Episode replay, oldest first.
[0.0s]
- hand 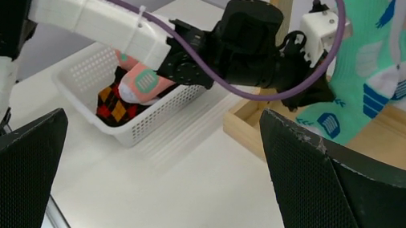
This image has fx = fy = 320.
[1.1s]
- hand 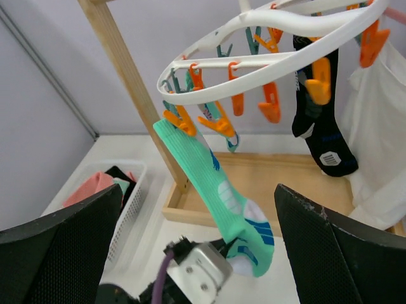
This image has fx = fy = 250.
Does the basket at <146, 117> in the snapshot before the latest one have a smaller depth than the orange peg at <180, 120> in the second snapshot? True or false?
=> false
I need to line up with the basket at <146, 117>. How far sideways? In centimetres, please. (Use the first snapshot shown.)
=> left by 4.0 cm
